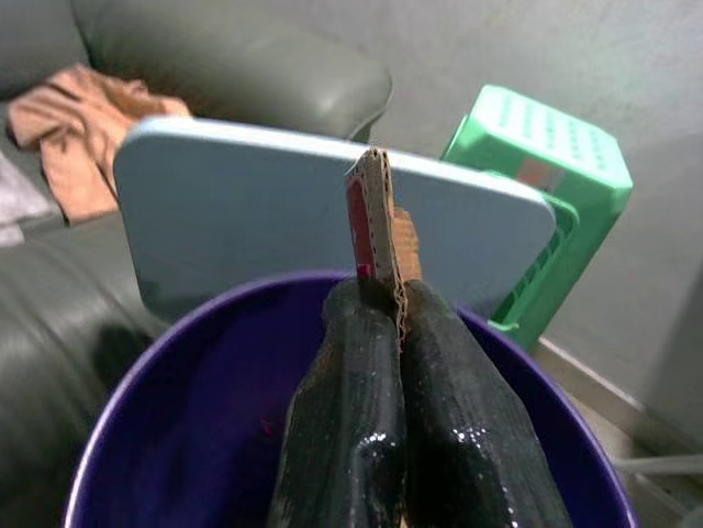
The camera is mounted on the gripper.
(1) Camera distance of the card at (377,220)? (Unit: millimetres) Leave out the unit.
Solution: 87
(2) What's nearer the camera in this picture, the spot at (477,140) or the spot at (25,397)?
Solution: spot at (25,397)
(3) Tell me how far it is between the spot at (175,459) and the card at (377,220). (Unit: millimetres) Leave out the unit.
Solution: 243
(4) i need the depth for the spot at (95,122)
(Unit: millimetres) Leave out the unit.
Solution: 598
